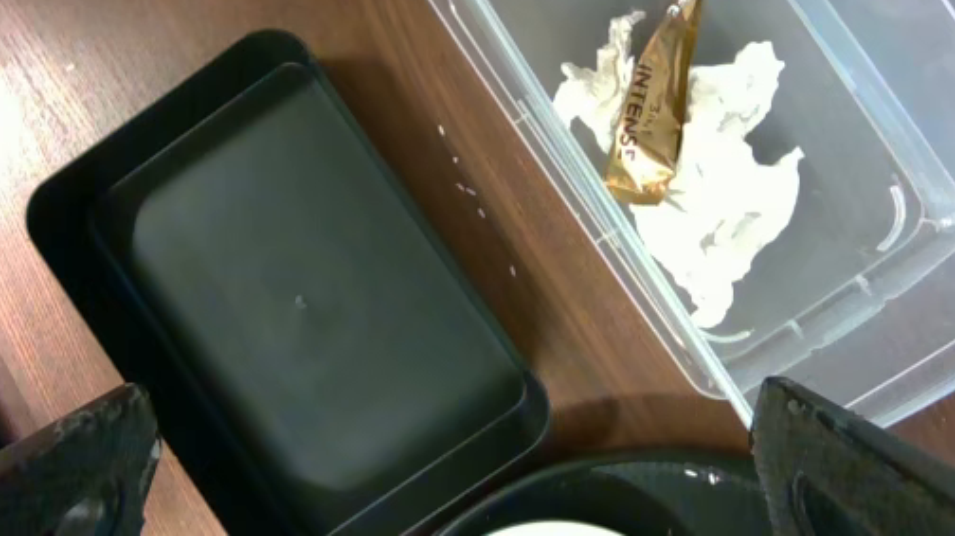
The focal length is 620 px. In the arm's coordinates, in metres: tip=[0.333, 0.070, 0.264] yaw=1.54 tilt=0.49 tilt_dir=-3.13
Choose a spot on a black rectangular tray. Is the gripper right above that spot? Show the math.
Black rectangular tray: at (266, 286)
Spot straight below the gripper: (466, 270)
Error right in the picture ≈ -0.120 m
Error up in the picture ≈ -0.012 m
Picture right, in the arm's axes = (cos(yaw), sin(yaw)) = (cos(1.54), sin(1.54)) = (0.031, 1.000)
Picture up, in the arm's axes = (-sin(yaw), cos(yaw)) = (-1.000, 0.031)
Move = error right × picture right + error up × picture up = -0.120 × (0.031, 1.000) + (-0.012) × (-1.000, 0.031) = (0.008, -0.120) m
New position = tip + move = (0.333, 0.070) + (0.008, -0.120) = (0.341, -0.050) m
Length of the move = √(0.008² + (-0.120)²) = 0.120 m
Lined up (within 0.02 m)? 0.120 ≥ 0.02, so no
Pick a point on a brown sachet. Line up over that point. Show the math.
Brown sachet: at (641, 165)
Spot straight below the gripper: (466, 270)
Error right in the picture ≈ 0.094 m
Error up in the picture ≈ 0.061 m
Picture right, in the arm's axes = (cos(yaw), sin(yaw)) = (cos(1.54), sin(1.54)) = (0.031, 1.000)
Picture up, in the arm's axes = (-sin(yaw), cos(yaw)) = (-1.000, 0.031)
Move = error right × picture right + error up × picture up = 0.094 × (0.031, 1.000) + 0.061 × (-1.000, 0.031) = (-0.058, 0.096) m
New position = tip + move = (0.333, 0.070) + (-0.058, 0.096) = (0.275, 0.166) m
Length of the move = √((-0.058)² + 0.096²) = 0.112 m
Lined up before moving (within 0.02 m)? 0.112 ≥ 0.02, so no
